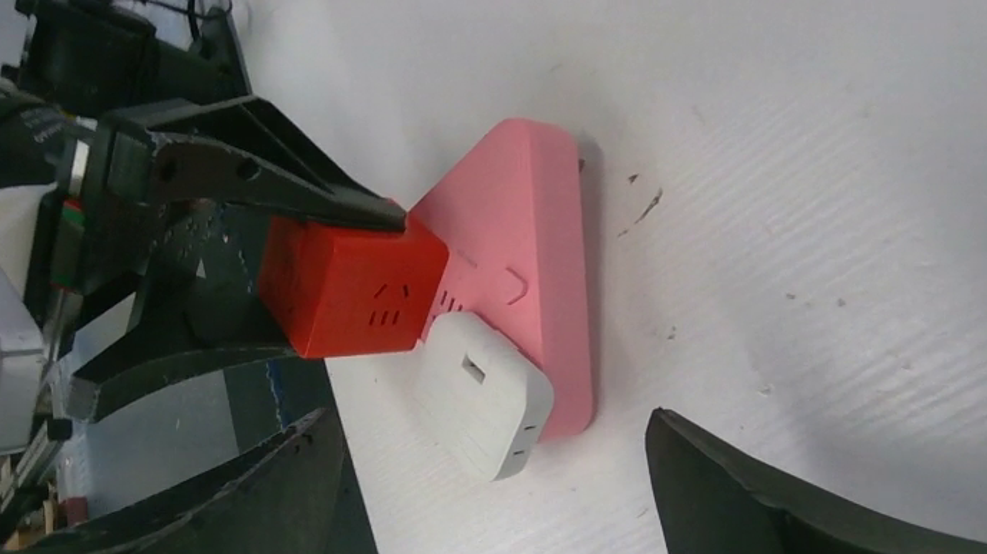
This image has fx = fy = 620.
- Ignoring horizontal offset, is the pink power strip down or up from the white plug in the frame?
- Up
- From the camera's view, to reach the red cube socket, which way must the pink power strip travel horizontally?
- Left
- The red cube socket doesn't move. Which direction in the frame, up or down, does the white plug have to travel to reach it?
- Up
